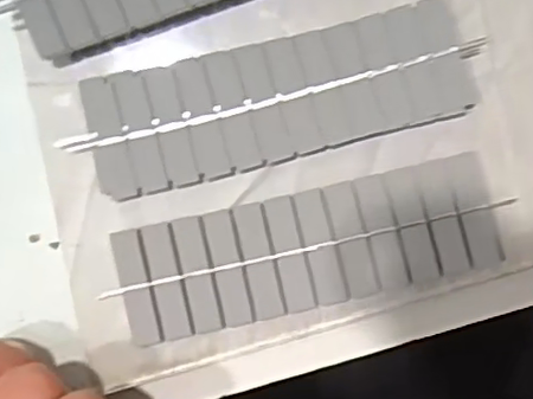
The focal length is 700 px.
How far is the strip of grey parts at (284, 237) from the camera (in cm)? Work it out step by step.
Endpoints: (108, 293), (515, 200)
Real span ≈ 14.1 cm
Span in the image = √((515 - 108)² + (293 - 200)²) = 417 px
Depth = focal length × real span / span in the image = 700 × 14.1 / 417 = 23.7 cm
